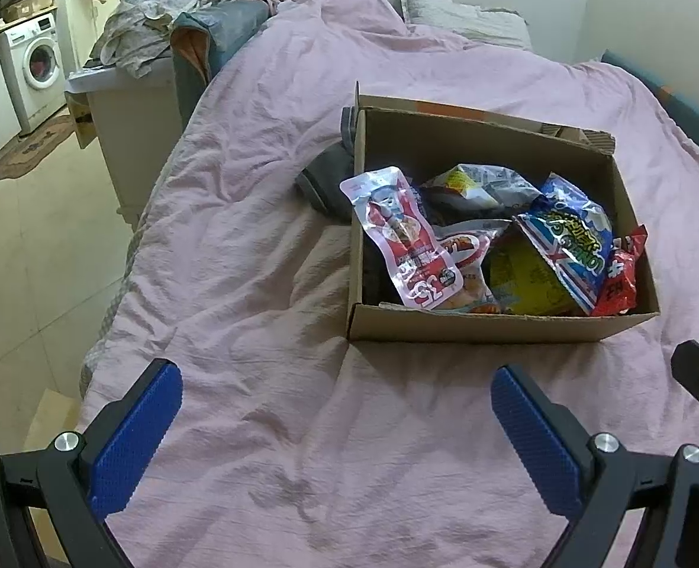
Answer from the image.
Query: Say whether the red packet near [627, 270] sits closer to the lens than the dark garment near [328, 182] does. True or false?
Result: true
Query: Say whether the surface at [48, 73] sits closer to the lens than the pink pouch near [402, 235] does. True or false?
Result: false
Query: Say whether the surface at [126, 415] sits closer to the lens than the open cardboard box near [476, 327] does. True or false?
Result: true
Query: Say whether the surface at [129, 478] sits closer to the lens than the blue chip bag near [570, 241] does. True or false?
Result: true
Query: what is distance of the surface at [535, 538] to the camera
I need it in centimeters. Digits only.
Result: 19.1
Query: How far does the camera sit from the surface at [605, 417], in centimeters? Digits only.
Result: 25.8
